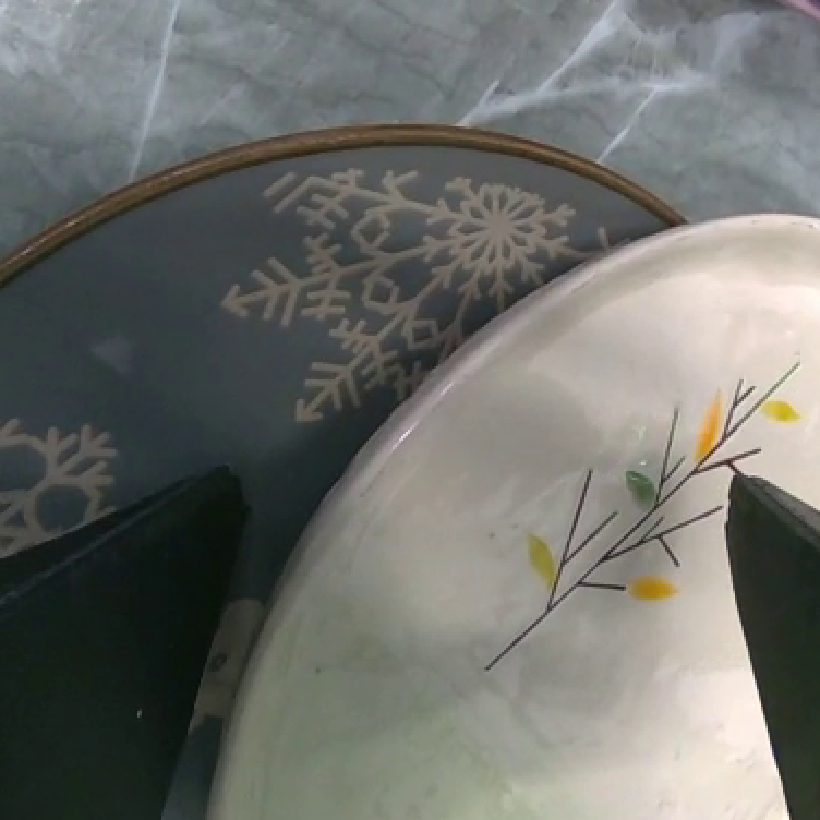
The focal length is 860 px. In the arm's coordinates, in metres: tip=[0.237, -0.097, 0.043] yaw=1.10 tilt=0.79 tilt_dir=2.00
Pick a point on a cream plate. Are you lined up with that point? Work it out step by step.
Cream plate: at (500, 705)
Going straight down, the gripper lands at: (479, 490)
Offset right in the picture ~ 0.005 m
Offset up in the picture ~ -0.047 m
Picture right, in the arm's axes = (cos(yaw), sin(yaw)) = (cos(1.10), sin(1.10)) = (0.454, 0.891)
Picture up, in the arm's axes = (-sin(yaw), cos(yaw)) = (-0.891, 0.454)
Move = offset right * picture right + offset up * picture up = 0.005 * (0.454, 0.891) + (-0.047) * (-0.891, 0.454) = (0.044, -0.017) m
Goal = tip + move = (0.237, -0.097) + (0.044, -0.017) = (0.281, -0.114) m
Distance to move = sqrt(0.044**2 + (-0.017)**2) = 0.047 m
Lined up (within 0.02 m)? 0.047 >= 0.02, so no
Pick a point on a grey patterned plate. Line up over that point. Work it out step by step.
Grey patterned plate: at (238, 312)
Going straight down, the gripper lands at: (479, 490)
Offset right in the picture ~ -0.034 m
Offset up in the picture ~ 0.031 m
Picture right, in the arm's axes = (cos(yaw), sin(yaw)) = (cos(1.10), sin(1.10)) = (0.454, 0.891)
Picture up, in the arm's axes = (-sin(yaw), cos(yaw)) = (-0.891, 0.454)
Move = offset right * picture right + offset up * picture up = -0.034 * (0.454, 0.891) + 0.031 * (-0.891, 0.454) = (-0.043, -0.016) m
Goal = tip + move = (0.237, -0.097) + (-0.043, -0.016) = (0.194, -0.113) m
Distance to move = sqrt((-0.043)**2 + (-0.016)**2) = 0.046 m
Lined up before moving (within 0.02 m)? 0.046 >= 0.02, so no
